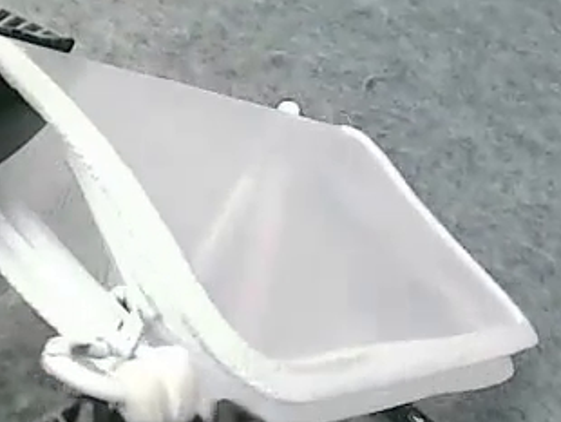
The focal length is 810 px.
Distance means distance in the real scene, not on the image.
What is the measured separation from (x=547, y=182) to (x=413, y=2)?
12.3 cm

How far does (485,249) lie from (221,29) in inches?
6.54

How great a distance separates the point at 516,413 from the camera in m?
0.326

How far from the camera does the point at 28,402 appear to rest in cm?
28.7

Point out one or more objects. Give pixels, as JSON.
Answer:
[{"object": "slider", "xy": [98, 348]}]

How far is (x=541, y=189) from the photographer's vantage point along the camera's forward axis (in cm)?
39.6

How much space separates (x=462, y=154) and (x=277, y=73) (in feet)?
0.314

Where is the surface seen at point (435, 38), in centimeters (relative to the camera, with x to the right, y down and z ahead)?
(7.8, -8.7, 44.2)

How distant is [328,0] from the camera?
1.448 feet

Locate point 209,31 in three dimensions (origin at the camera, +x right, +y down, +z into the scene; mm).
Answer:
(-36, -88, 412)

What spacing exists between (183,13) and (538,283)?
0.694 ft

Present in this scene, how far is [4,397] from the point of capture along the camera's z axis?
0.286 meters

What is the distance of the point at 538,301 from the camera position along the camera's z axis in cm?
35.9

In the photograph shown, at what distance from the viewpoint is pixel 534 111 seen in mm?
425

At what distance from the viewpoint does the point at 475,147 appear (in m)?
0.403
